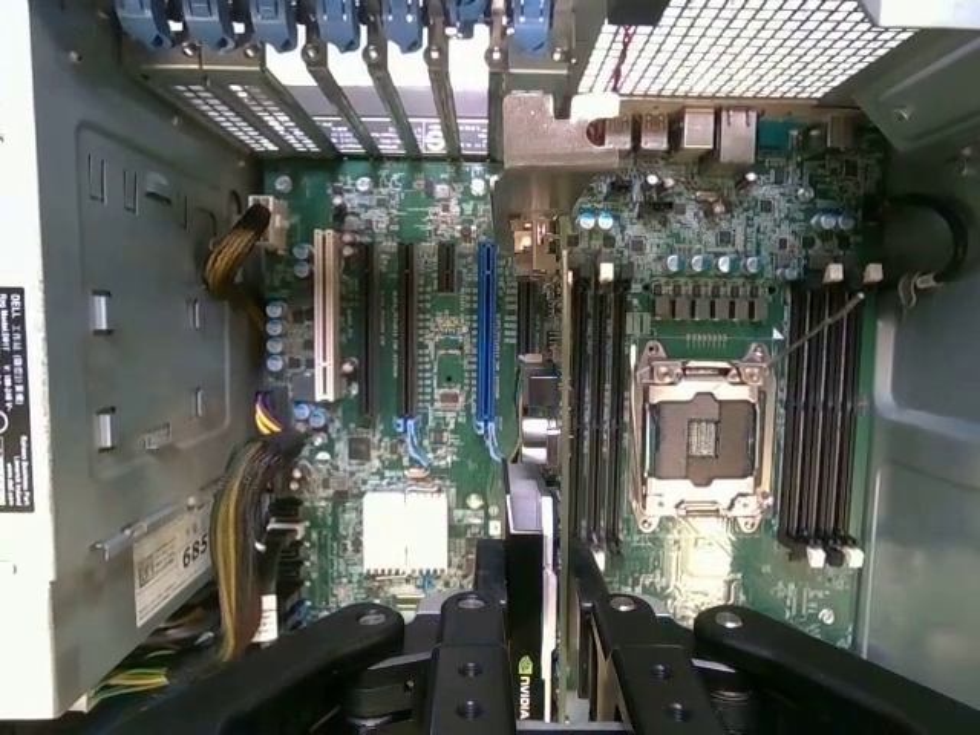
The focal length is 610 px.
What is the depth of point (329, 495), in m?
0.32
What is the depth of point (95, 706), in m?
0.26
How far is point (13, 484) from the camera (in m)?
0.17
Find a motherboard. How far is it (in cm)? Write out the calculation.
Pixel: (702, 271)
Opposite edges: (267, 355), (868, 386)
Apparent size = sqrt((868 - 267)^2 + (386 - 355)^2) = 602 px
True size: about 31.6 cm
Distance from the camera = focal length * true size / apparent size = 610 * 31.6 / 602 = 32.0 cm
